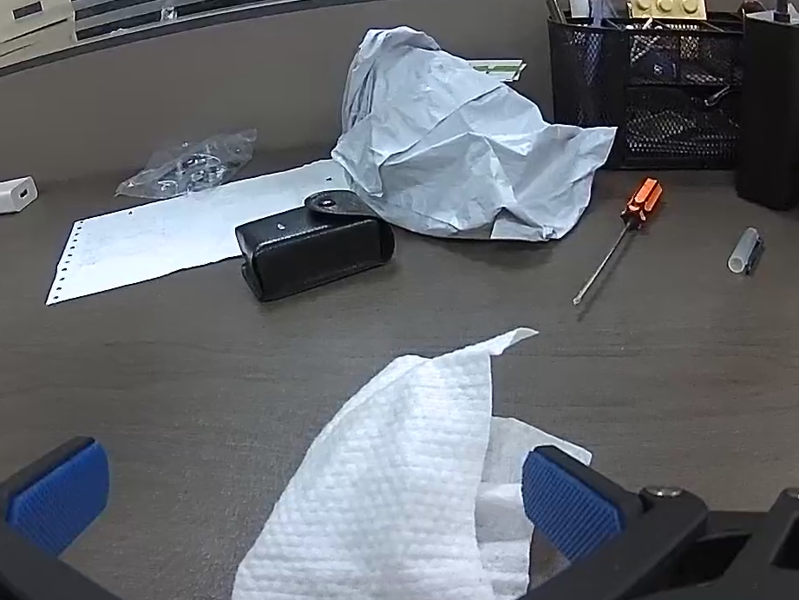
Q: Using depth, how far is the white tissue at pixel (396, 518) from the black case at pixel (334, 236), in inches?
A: 7.5in.
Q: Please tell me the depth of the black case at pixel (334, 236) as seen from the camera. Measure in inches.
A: 13.4in.
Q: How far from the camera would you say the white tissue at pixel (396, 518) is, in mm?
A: 172mm.
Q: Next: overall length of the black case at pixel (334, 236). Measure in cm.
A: 7.7cm.
